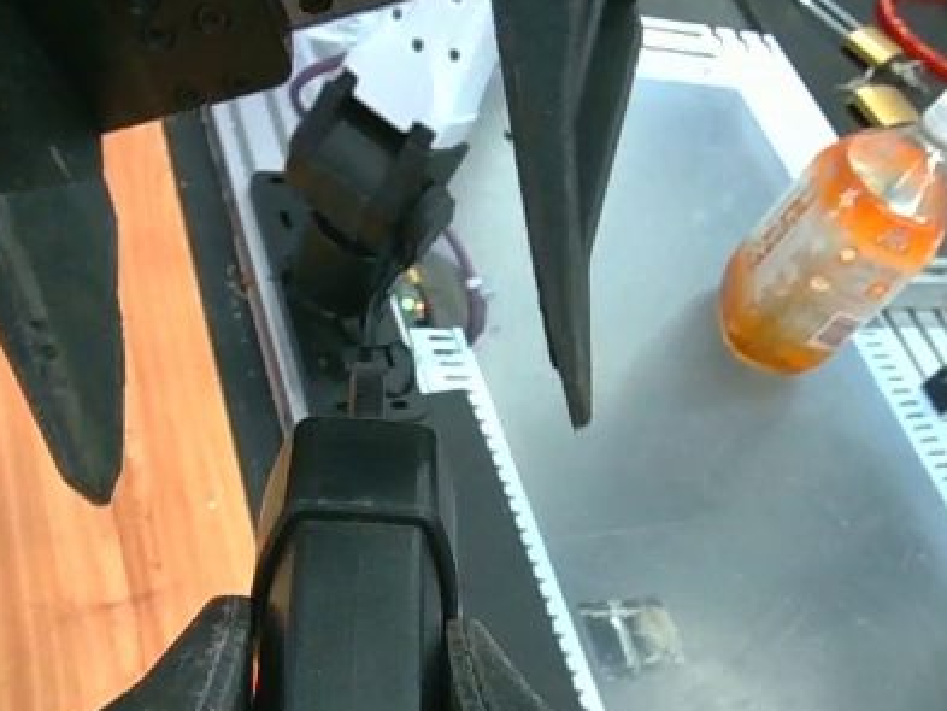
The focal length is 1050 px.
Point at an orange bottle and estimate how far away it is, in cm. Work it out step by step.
Location: (844, 242)
Edge pixels: (805, 174), (909, 278)
Apparent span = √((909 − 805)² + (278 − 174)²) = 147 px
True span ≈ 9.2 cm
Depth = focal length × true span ÷ apparent span = 1050 × 9.2 ÷ 147 = 65.7 cm
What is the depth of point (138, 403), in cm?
56.7
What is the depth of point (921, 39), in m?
1.130
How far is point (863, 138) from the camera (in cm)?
64.3
